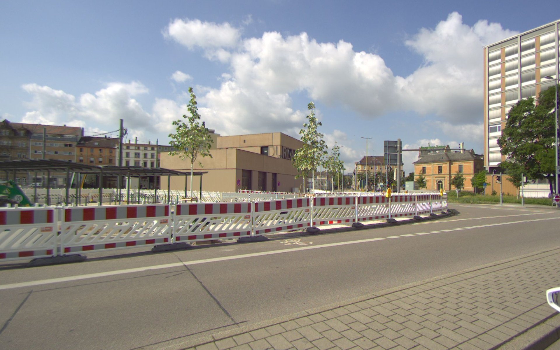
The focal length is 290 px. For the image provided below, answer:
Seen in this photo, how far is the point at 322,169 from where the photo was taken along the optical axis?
28.7 metres

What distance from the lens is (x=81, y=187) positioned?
75.0ft

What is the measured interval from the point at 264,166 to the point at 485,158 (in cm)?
7100

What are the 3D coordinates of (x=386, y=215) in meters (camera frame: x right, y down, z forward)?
(4.28, 1.52, 11.82)

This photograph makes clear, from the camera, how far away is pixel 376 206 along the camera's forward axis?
65.5 ft

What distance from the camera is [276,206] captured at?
338 inches

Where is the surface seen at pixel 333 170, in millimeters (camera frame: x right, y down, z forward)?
(5101, -660, 28489)

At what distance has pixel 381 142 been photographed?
28443mm

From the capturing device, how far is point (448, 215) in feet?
47.8

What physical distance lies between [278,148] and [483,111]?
69066 mm

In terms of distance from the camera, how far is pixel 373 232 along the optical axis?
9095 mm

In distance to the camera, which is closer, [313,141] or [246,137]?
[313,141]

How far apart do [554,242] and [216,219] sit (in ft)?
36.0

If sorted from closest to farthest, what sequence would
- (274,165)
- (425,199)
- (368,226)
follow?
(368,226) < (425,199) < (274,165)

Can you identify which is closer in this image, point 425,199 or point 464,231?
point 464,231

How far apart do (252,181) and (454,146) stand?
21.4 meters

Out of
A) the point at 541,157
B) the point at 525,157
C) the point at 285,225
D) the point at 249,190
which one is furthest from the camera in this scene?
the point at 525,157

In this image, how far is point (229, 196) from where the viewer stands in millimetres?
21818

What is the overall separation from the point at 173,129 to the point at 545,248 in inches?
520

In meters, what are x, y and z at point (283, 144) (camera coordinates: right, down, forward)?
(0.22, -3.84, 34.97)

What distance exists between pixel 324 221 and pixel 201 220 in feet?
15.8

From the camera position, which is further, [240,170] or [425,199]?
[240,170]

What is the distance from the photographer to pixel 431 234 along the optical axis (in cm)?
878
